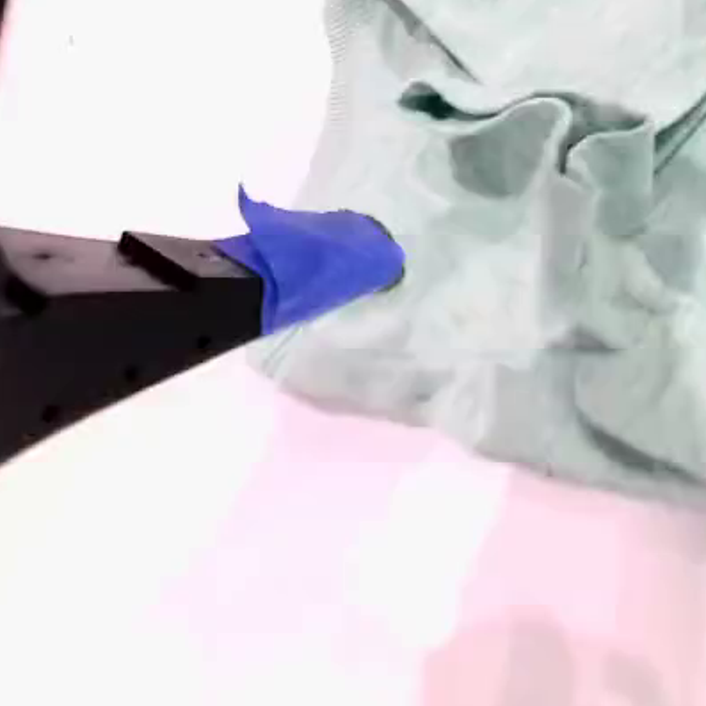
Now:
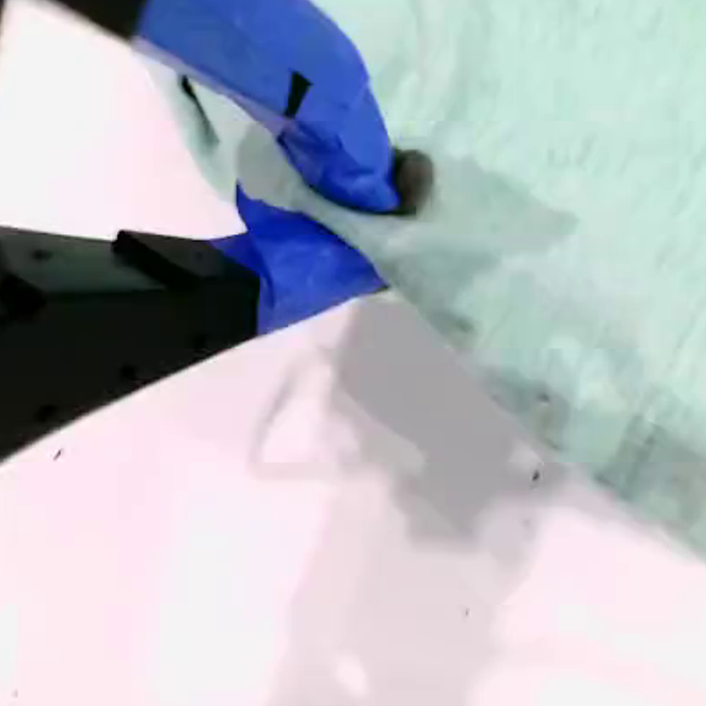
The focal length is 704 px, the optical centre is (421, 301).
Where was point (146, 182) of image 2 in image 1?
[589, 636]
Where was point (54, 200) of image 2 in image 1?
[373, 637]
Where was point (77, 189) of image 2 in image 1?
[422, 626]
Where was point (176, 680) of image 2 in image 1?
out of view
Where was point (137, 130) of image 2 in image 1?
[549, 542]
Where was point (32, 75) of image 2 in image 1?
[306, 436]
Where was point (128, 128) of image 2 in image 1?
[526, 537]
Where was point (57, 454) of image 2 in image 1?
out of view
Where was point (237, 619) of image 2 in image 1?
out of view
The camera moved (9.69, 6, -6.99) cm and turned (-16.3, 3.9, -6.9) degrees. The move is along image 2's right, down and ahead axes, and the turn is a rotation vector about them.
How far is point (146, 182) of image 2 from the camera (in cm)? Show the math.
Same point in image 1: (589, 636)
Lens distortion: small
With the camera's turn undone = (589, 636) rotated by (16.3, -3.9, 6.9) degrees = (501, 425)
Parallax in x = 501 − 146 = 355 px
Pixels from centre = 501 − 421 = 80 px
Depth = (focal length × move right − pixels from centre × move ahead) ÷ parallax = (704 × 9.69 − 80 × (-6.99)) ÷ 355 = (6821.76 − (-559.2)) ÷ 355 = 7380.96 ÷ 355 = 20.8 cm
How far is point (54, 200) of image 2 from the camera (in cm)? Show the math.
Same point in image 1: (373, 637)
Lens distortion: small
With the camera's turn undone = (373, 637) rotated by (16.3, -3.9, 6.9) degrees = (305, 407)
Parallax in x = 305 − 54 = 251 px
Pixels from centre = 305 − 421 = -116 px
Depth = (focal length × move right − pixels from centre × move ahead) ÷ parallax = (704 × 9.69 − (-116) × (-6.99)) ÷ 251 = (6821.76 − 810.84) ÷ 251 = 6010.92 ÷ 251 = 23.9 cm
